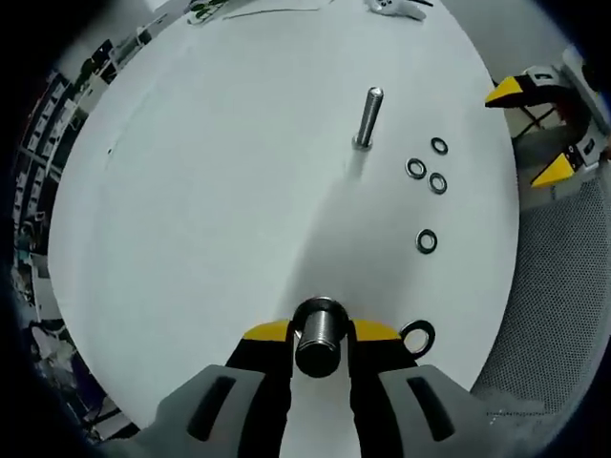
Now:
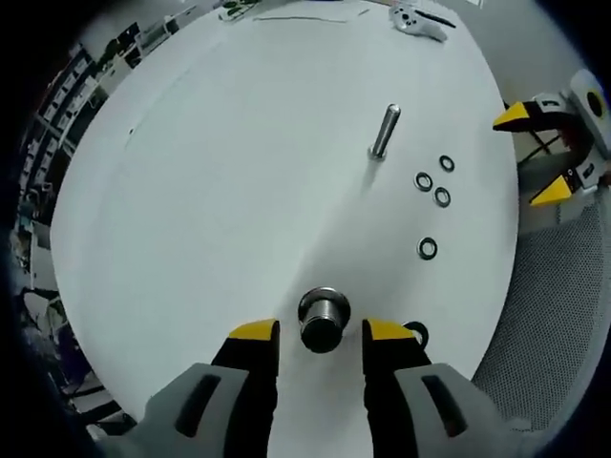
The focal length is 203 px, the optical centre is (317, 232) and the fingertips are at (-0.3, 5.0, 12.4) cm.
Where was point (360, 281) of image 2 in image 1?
[357, 281]
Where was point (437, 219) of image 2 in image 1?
[434, 208]
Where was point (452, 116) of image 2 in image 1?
[440, 96]
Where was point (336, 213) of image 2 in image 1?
[324, 212]
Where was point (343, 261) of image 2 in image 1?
[336, 263]
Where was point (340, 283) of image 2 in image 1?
[335, 287]
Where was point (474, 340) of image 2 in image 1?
[482, 331]
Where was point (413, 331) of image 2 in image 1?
[417, 330]
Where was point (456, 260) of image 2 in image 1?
[457, 252]
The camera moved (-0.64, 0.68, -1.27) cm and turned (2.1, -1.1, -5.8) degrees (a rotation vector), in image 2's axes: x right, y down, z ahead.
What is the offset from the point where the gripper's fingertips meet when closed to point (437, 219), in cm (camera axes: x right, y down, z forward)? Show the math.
Match in image 1: (434, 208)
Lens distortion: too large to triangulate
Depth by eye ≈ 15.7 cm
Right of the camera ≈ 10.7 cm
Down from the camera ≈ -1.1 cm
Offset = (right, down, depth) − fingertips = (10.7, -1.1, 15.7) − (-0.3, 5.0, 12.4) = (11.0, -6.1, 3.3) cm
Between the fingers? no
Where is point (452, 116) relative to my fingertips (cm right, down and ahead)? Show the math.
Match in image 1: (440, 96)
Lens distortion: too large to triangulate
Depth by eye ≈ 18.2 cm
Right of the camera ≈ 17.1 cm
Down from the camera ≈ -14.6 cm
Offset = (right, down, depth) − fingertips = (17.1, -14.6, 18.2) − (-0.3, 5.0, 12.4) = (17.4, -19.6, 5.8) cm
Between the fingers? no
